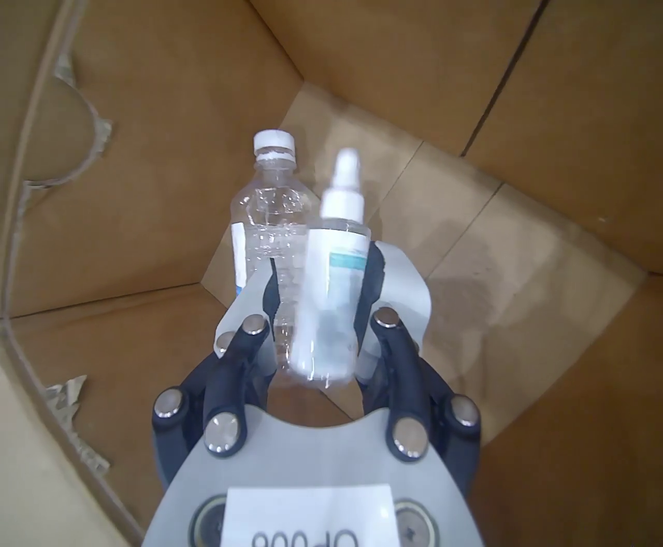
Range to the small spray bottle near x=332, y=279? 4.2 inches
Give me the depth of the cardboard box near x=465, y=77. 3.7 inches
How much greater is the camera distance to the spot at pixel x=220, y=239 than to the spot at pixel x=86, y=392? 4.8 inches
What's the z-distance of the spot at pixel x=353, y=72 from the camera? 5.6 inches
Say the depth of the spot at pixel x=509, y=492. 5.3 inches
